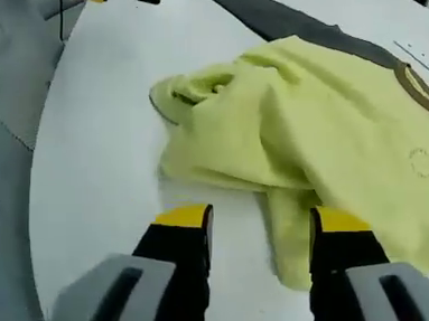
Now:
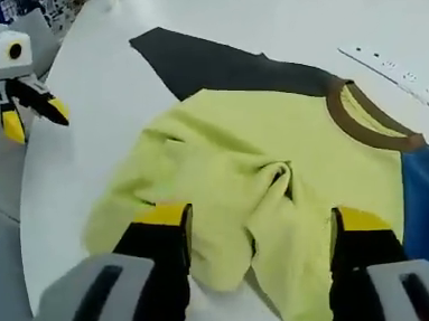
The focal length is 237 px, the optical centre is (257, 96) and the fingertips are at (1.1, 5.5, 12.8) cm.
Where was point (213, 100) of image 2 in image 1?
[305, 46]
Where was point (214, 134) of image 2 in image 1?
[314, 71]
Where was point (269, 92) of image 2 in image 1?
[349, 54]
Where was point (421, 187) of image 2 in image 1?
out of view
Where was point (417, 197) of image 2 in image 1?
out of view
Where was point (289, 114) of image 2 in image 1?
[370, 74]
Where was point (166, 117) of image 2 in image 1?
[267, 49]
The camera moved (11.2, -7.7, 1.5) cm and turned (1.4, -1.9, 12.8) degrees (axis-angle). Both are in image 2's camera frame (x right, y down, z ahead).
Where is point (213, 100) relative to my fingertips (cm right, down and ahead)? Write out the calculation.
In image 1: (305, 46)
Lens distortion: small
Without the rotation = (305, 46) rotated by (-1.4, 1.9, -12.8) degrees = (301, 41)
Shift in x = 301 - 213 = 88 px
Pixels from centre = 301 - 257 = 44 px
Depth = (focal length * move right - pixels from centre * move ahead) / shift = (237 * 11.2 - 44 * 1.5) / 88 = (2654.4 - 66) / 88 = 2588.4 / 88 = 29.4 cm
Right of the camera = (x - centre x) * depth / focal length = (213 - 257) * 29.4 / 237 = -5.5 cm
Down from the camera = (y - centre y) * depth / focal length = (100 - 96) * 29.4 / 237 = 0.5 cm
Offset = (right, down, depth) - fingertips = (-5.5, 0.5, 29.4) - (1.1, 5.5, 12.8) = (-6.6, -5.0, 16.6) cm
Is that point where the fingertips would close? no
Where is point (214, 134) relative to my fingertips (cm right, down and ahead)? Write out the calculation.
In image 1: (314, 71)
Lens distortion: small
Without the rotation = (314, 71) rotated by (-1.4, 1.9, -12.8) degrees = (316, 64)
Shift in x = 316 - 214 = 102 px
Pixels from centre = 316 - 257 = 59 px
Depth = (focal length * move right - pixels from centre * move ahead) / shift = (237 * 11.2 - 59 * 1.5) / 102 = (2654.4 - 88.5) / 102 = 2565.9 / 102 = 25.2 cm
Right of the camera ≈ -4.7 cm
Down from the camera ≈ 4.1 cm
Offset = (right, down, depth) - fingertips = (-4.7, 4.1, 25.2) - (1.1, 5.5, 12.8) = (-5.8, -1.4, 12.4) cm
Is that point where the fingertips would close? no
